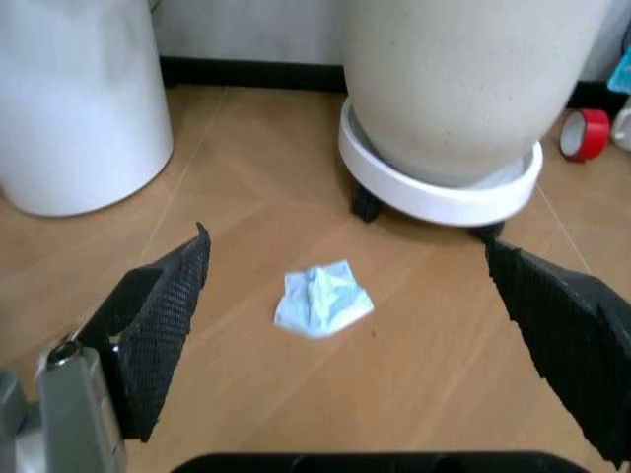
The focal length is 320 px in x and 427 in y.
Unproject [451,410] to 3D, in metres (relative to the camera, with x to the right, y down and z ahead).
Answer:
(0.190, 0.174, 0.426)

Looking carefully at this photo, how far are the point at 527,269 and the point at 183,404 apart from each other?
1.410ft

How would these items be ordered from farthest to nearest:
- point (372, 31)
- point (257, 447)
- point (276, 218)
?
1. point (276, 218)
2. point (372, 31)
3. point (257, 447)

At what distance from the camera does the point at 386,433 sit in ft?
1.33

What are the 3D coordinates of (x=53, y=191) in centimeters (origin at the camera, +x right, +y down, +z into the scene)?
(-48.6, -6.8, 59.5)

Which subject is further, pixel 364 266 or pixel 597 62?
pixel 597 62

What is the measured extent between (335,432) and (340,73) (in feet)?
2.56

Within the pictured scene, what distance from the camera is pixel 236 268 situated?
1.828 ft

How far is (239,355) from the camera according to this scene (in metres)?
0.46

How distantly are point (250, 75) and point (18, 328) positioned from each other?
728mm

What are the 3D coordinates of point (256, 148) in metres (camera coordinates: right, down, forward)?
(-0.131, -0.167, 0.777)

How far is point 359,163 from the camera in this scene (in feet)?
1.95

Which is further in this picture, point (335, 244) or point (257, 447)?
point (335, 244)

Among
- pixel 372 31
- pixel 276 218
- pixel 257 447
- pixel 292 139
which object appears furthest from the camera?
pixel 292 139

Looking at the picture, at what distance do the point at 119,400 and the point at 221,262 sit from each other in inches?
19.84

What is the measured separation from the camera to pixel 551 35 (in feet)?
1.28

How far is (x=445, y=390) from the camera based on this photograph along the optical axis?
17.36 inches

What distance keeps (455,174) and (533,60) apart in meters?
0.16

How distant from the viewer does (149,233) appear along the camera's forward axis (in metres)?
0.60

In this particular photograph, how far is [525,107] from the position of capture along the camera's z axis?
442mm

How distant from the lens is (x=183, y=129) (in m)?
0.82

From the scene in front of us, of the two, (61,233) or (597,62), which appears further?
(597,62)

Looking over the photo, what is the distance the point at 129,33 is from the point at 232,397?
50.9 centimetres
